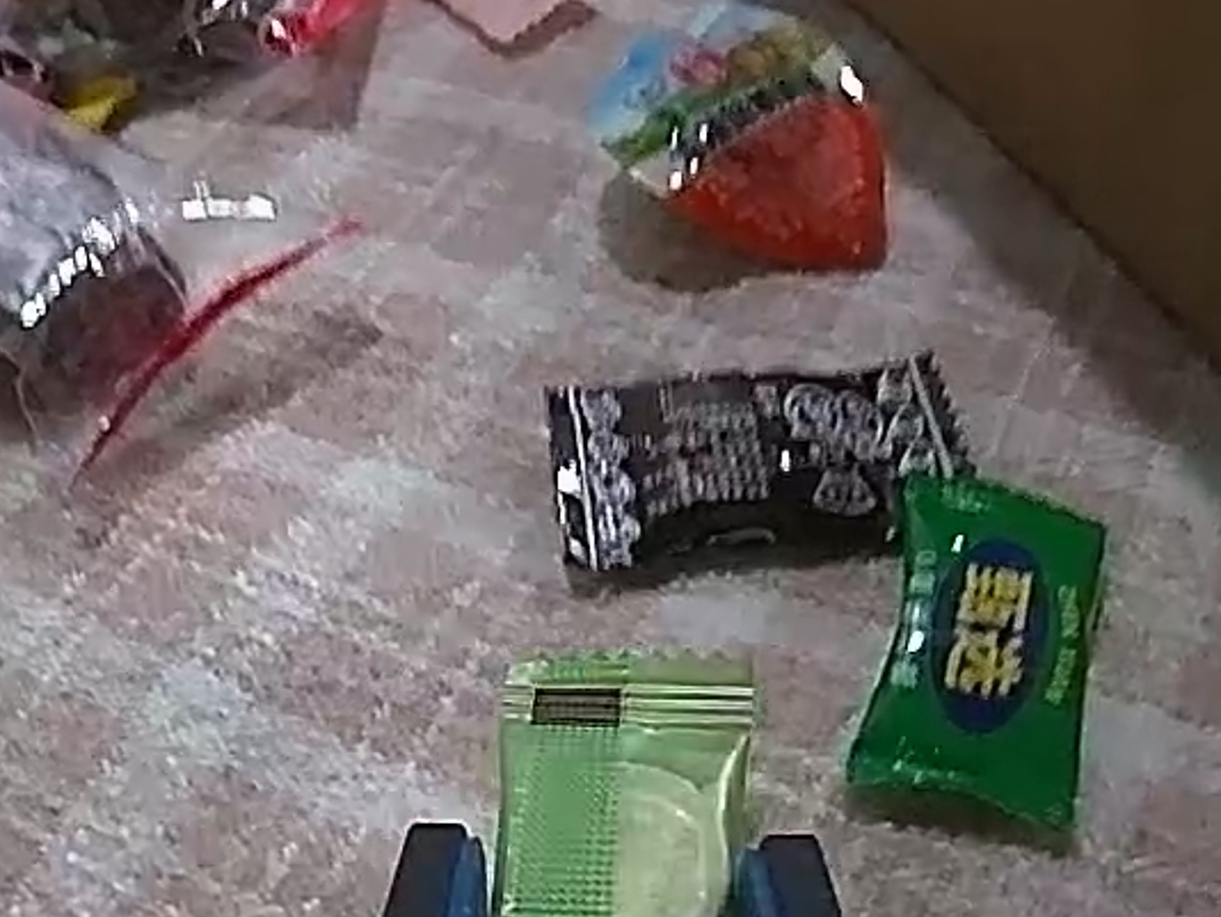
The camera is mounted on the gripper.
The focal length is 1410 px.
The dark-green packet at x=988, y=650 sits toward which compass direction, east or west, if this photo was taken with the camera level and looking north?

east

Moving a pointer leftward across the image, is the red jelly cup reached after the dark-green packet at x=988, y=650?

yes

Hooking the long open cardboard box at x=1046, y=78 and towing it leftward across the picture would take it which way, toward the centre or away from the centre?

toward the centre

